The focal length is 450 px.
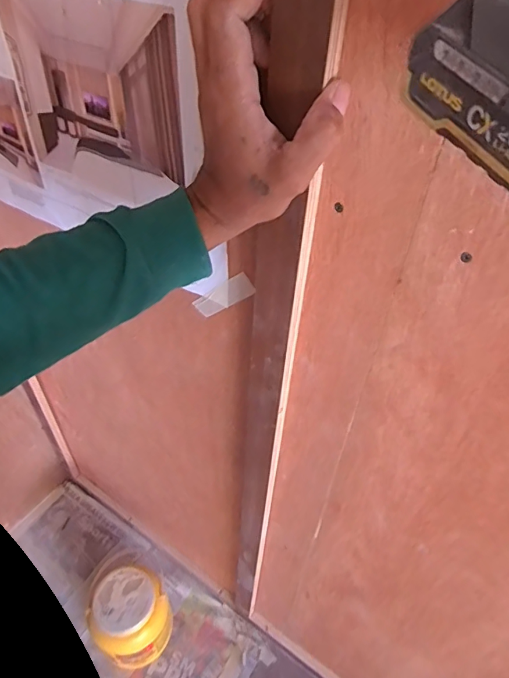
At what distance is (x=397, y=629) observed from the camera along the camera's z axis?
0.662 m

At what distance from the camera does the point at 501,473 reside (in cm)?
39.3

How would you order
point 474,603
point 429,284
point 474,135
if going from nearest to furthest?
point 474,135 → point 429,284 → point 474,603

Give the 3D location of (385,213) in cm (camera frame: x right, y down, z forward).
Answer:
(9.4, -9.0, 31.8)

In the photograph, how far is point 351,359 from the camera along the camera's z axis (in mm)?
421

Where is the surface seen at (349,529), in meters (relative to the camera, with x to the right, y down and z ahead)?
(0.127, 0.252, 0.602)

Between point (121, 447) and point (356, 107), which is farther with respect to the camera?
point (121, 447)

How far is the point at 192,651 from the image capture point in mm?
994

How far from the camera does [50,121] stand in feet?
1.535

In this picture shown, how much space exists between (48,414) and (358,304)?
0.909 meters

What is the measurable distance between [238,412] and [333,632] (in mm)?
536

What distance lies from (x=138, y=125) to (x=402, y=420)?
14.29 inches

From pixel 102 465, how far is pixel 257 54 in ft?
3.329

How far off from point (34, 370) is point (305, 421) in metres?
0.288

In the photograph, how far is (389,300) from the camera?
357 millimetres

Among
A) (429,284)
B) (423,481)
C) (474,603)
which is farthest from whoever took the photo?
(474,603)

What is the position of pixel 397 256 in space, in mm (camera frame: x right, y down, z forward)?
(106, -61, 332)

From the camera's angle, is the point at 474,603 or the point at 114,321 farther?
the point at 474,603

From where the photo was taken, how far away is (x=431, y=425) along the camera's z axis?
41.0 centimetres

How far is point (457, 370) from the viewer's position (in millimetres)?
360

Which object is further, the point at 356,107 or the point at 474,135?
the point at 356,107

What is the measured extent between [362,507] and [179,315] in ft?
1.061

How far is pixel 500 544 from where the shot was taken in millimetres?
452
